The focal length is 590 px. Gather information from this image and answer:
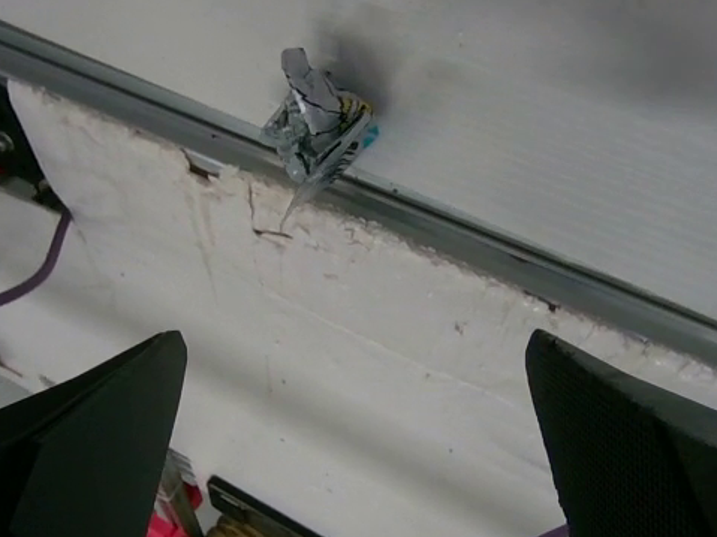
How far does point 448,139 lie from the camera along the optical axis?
0.23 meters

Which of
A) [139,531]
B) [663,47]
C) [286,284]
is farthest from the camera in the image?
[286,284]

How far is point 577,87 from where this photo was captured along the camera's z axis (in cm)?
19.1

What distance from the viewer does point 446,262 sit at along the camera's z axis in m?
0.27

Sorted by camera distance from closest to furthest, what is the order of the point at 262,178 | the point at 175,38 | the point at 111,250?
1. the point at 175,38
2. the point at 262,178
3. the point at 111,250

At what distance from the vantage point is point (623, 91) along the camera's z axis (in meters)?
0.18

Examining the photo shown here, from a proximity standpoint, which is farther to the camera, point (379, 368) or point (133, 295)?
point (133, 295)

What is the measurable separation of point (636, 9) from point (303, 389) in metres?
0.34

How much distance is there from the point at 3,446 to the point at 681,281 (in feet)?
0.74

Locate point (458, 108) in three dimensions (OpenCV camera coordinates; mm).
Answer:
(37, -59, 218)

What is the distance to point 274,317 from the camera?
0.38m

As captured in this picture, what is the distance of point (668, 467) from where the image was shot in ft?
0.26

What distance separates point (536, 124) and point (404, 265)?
9.7 centimetres

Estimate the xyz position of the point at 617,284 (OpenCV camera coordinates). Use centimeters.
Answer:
(10.6, 0.7, 24.1)

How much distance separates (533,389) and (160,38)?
0.22 metres

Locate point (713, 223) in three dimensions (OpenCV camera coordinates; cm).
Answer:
(12.3, -1.6, 20.2)

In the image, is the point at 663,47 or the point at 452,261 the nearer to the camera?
the point at 663,47

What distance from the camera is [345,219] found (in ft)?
0.91

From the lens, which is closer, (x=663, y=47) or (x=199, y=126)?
(x=663, y=47)

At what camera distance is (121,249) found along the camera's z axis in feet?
1.37

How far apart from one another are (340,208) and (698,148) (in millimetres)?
149

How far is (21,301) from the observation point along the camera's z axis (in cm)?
60.1

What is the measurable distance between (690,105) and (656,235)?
54mm
